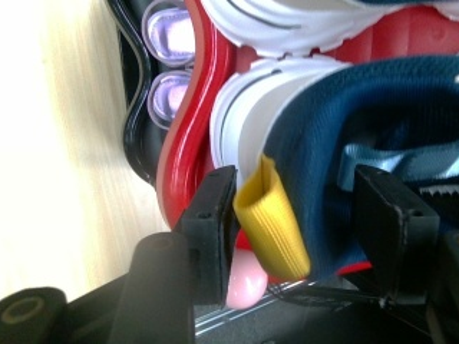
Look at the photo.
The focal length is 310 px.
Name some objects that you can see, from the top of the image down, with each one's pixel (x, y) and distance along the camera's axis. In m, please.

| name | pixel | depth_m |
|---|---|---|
| black plastic tray | [142, 138] | 0.354 |
| pink plastic object | [248, 281] | 0.159 |

